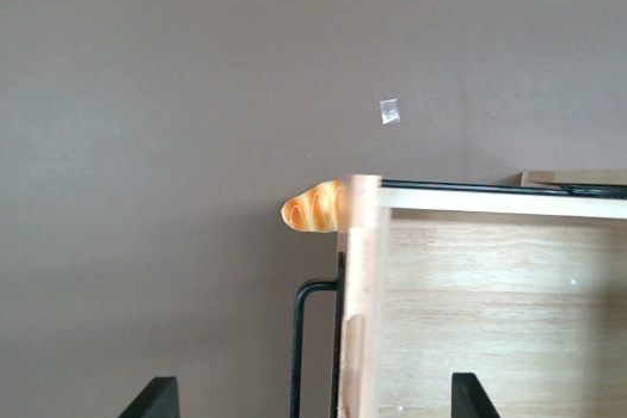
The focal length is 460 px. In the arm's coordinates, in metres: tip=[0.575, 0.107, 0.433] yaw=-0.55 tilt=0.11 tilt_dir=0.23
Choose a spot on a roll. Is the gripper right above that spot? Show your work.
Roll: at (313, 207)
Going straight down, the gripper lands at: (308, 226)
Gap right in the picture ≈ 0.006 m
Gap up in the picture ≈ 0.024 m
Picture right, in the arm's axes = (cos(yaw), sin(yaw)) = (cos(-0.55), sin(-0.55)) = (0.853, -0.523)
Picture up, in the arm's axes = (-sin(yaw), cos(yaw)) = (0.523, 0.853)
Move = gap right × picture right + gap up × picture up = 0.006 × (0.853, -0.523) + 0.024 × (0.523, 0.853) = (0.018, 0.017) m
Goal = tip + move = (0.575, 0.107) + (0.018, 0.017) = (0.593, 0.124) m
Length of the move = √(0.018² + 0.017²) = 0.025 m
Lined up (within 0.02 m)? 0.025 ≥ 0.02, so no
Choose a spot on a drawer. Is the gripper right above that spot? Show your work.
Drawer: at (510, 326)
Going straight down, the gripper lands at: (308, 226)
Gap right in the picture ≈ 0.174 m
Gap up in the picture ≈ -0.069 m
Picture right, in the arm's axes = (cos(yaw), sin(yaw)) = (cos(-0.55), sin(-0.55)) = (0.853, -0.523)
Picture up, in the arm's axes = (-sin(yaw), cos(yaw)) = (0.523, 0.853)
Move = gap right × picture right + gap up × picture up = 0.174 × (0.853, -0.523) + (-0.069) × (0.523, 0.853) = (0.112, -0.150) m
Goal = tip + move = (0.575, 0.107) + (0.112, -0.150) = (0.687, -0.043) m
Length of the move = √(0.112² + (-0.150)²) = 0.187 m
Lined up (within 0.02 m)? 0.187 ≥ 0.02, so no
